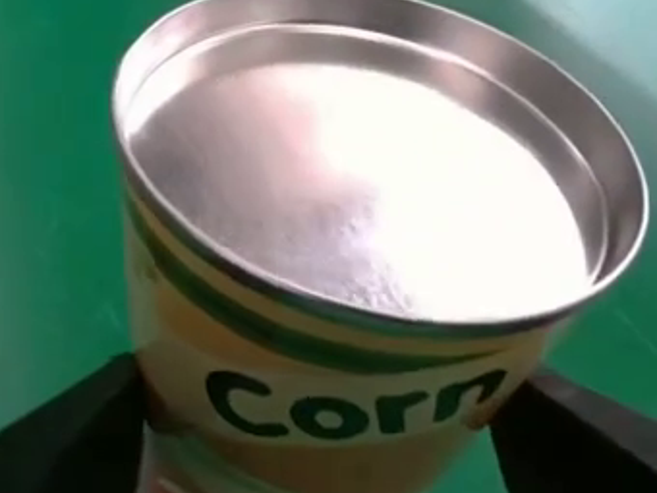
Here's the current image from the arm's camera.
sideways + vertical offset from gripper axis to the Corn can at x=375, y=190
I need it in centimeters.
The lateral and vertical move bringing the gripper in line with the Corn can at x=375, y=190 is 0.3 cm to the right and 3.8 cm up.
Distance of the Corn can at x=375, y=190 from the lens, in centimeters?
Measured from the camera, the Corn can at x=375, y=190 is 8.1 cm away.
